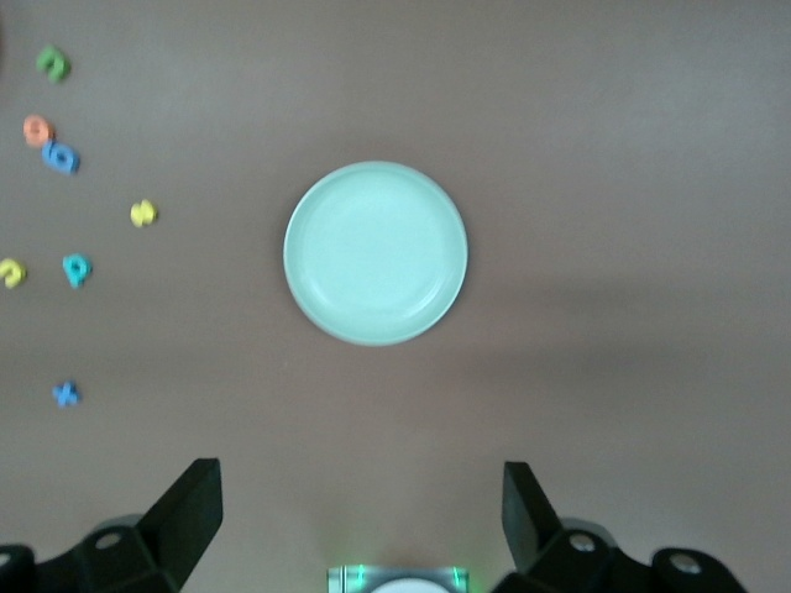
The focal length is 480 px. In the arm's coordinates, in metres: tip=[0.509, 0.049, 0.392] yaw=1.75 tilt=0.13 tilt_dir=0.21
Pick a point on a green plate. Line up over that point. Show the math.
Green plate: pixel (377, 252)
Spot straight below the gripper: (384, 267)
Error right in the image ≈ -0.007 m
Error up in the image ≈ 0.017 m
Image right, in the arm's axes = (cos(yaw), sin(yaw)) = (cos(1.75), sin(1.75)) = (-0.178, 0.984)
Image up, in the arm's axes = (-sin(yaw), cos(yaw)) = (-0.984, -0.178)
Move = error right * image right + error up * image up = -0.007 * (-0.178, 0.984) + 0.017 * (-0.984, -0.178) = (-0.015, -0.010) m
Goal = tip + move = (0.509, 0.049) + (-0.015, -0.010) = (0.494, 0.039) m
Length of the move = sqrt((-0.015)^2 + (-0.010)^2) = 0.018 m
Lined up before moving (within 0.02 m)? 0.018 < 0.02, so yes
